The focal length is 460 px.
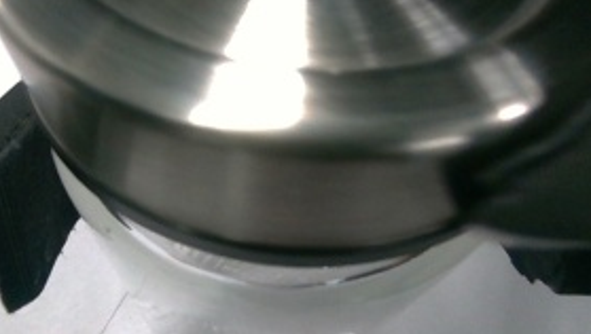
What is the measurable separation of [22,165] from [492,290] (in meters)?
0.191

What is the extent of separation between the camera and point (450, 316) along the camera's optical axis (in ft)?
0.648

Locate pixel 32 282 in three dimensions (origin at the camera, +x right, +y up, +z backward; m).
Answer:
(-0.047, -0.021, -0.079)

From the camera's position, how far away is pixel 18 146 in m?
0.071

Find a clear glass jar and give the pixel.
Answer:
(248, 305)

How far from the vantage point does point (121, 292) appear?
178 millimetres

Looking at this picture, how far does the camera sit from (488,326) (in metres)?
0.198

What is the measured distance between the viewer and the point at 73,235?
0.185 m

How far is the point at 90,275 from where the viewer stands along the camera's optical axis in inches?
7.04

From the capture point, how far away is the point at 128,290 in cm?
17.8

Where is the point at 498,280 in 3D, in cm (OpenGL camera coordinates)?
(8.5, -4.8, -20.9)

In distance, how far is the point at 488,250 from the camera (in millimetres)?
215
